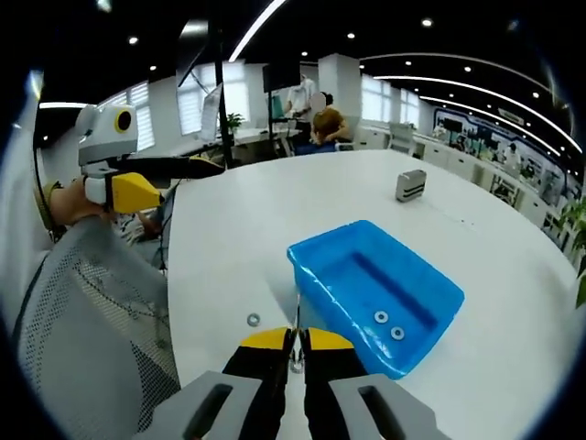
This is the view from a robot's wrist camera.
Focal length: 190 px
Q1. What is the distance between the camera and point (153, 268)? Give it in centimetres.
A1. 22.8 centimetres

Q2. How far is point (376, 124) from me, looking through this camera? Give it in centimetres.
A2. 433.2 centimetres

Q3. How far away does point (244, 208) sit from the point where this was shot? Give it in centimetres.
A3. 40.8 centimetres

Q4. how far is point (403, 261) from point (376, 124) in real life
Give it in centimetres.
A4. 554.8 centimetres

